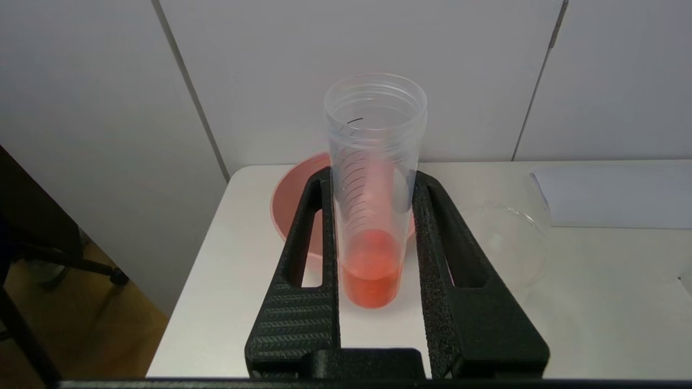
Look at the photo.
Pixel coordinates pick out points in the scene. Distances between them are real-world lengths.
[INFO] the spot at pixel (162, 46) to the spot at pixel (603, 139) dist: 21.4 inches
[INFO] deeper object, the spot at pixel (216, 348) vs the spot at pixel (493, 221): the spot at pixel (493, 221)
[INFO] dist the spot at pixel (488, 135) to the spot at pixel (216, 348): 15.7 inches
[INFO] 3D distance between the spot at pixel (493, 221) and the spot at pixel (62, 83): 21.9 inches
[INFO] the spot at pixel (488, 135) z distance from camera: 17.7 inches
